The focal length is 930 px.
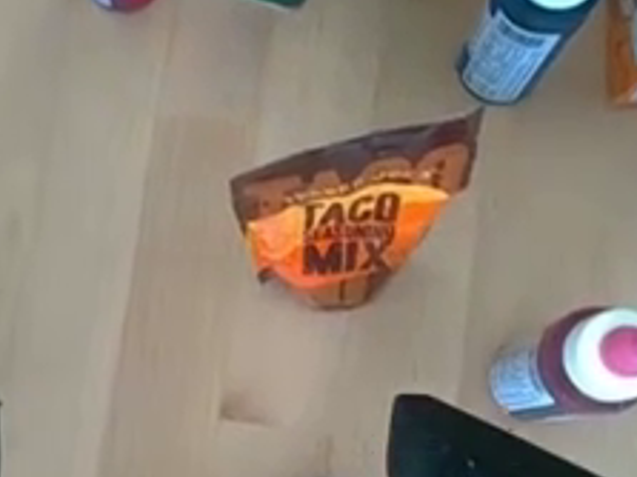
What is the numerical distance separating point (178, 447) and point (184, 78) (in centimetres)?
16.4

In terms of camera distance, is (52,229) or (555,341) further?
(52,229)

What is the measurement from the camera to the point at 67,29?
42.2 cm

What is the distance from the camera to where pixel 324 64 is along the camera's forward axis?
425 millimetres

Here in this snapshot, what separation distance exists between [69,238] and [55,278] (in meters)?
0.019

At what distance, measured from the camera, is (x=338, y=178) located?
30.6cm

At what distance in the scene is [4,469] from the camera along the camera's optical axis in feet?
1.226

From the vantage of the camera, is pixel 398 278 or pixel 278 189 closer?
pixel 278 189

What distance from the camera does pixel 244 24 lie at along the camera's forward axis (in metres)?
0.428

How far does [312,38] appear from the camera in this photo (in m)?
0.428

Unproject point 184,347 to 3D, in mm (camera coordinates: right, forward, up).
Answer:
(-58, 391, -46)

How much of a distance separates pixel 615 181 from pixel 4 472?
0.284 meters

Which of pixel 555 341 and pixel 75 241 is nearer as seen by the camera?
pixel 555 341

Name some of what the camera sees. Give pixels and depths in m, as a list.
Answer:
- orange taco mix packet (349, 209): 0.329 m

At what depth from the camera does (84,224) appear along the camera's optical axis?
40.1cm

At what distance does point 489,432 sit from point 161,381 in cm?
30.5

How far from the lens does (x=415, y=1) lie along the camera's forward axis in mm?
434

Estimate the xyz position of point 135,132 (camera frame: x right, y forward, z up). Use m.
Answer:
(-0.083, 0.413, 0.048)
